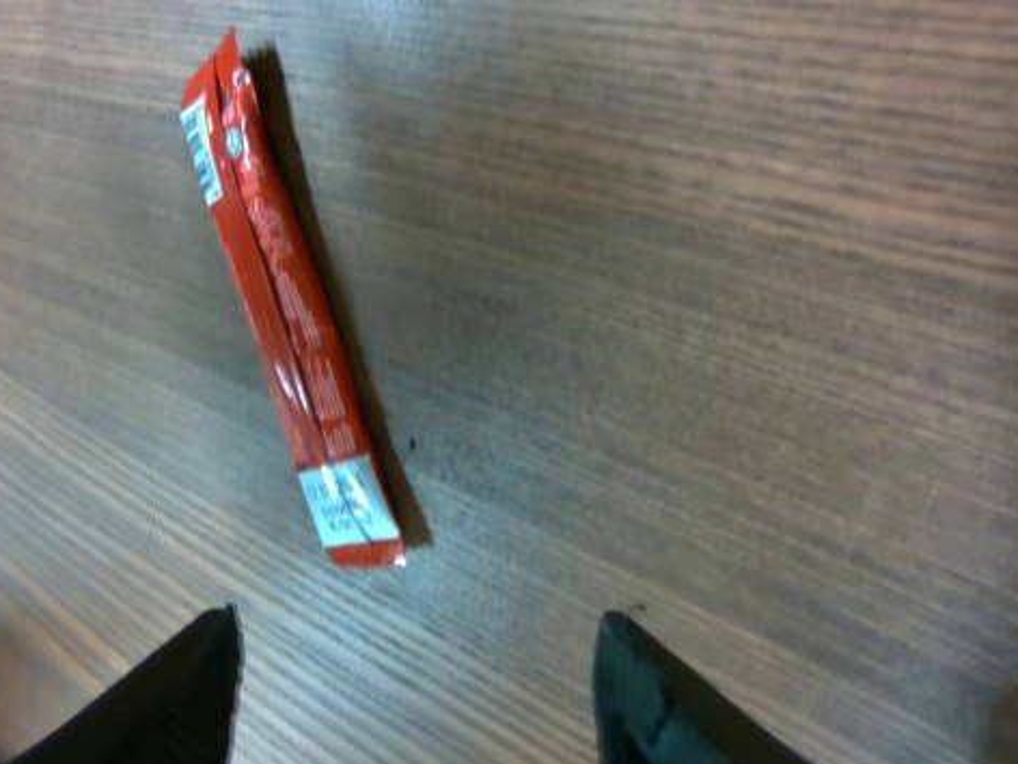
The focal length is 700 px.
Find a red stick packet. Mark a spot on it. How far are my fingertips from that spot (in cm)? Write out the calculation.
Where the fingertips would meet: at (414, 643), depth ≈ 9.5 cm
Red stick packet: at (223, 128), depth ≈ 20.0 cm
Forward = object depth − fingertip depth = 20.0 − 9.5 = 10.5 cm
Right of the fingertips ≈ -5.5 cm
Down from the fingertips ≈ -10.9 cm
Distance = √(forward² + right² + down²) = √(10.5² + (-5.5)² + (-10.9)²) = 16.1 cm
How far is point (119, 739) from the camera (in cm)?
6.0
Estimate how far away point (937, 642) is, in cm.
13.7
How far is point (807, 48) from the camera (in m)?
0.132
